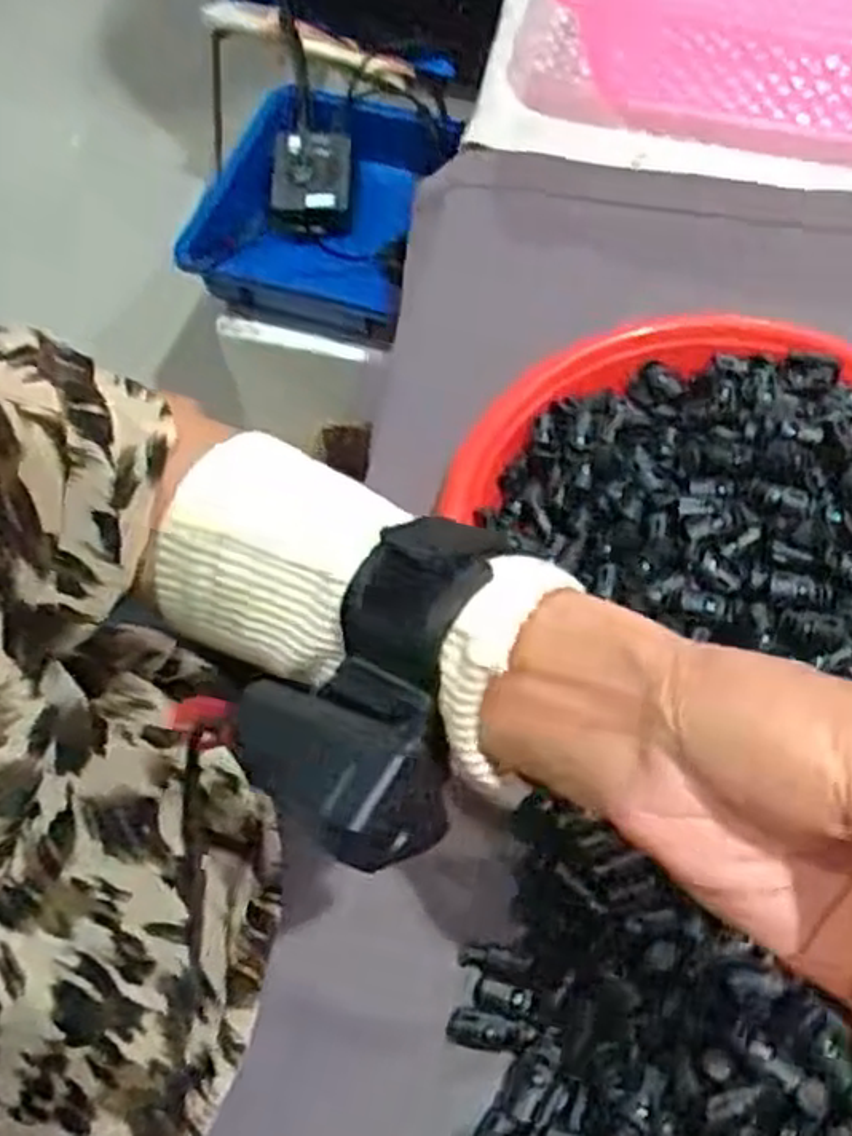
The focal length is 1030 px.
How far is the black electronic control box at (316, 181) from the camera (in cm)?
97.2
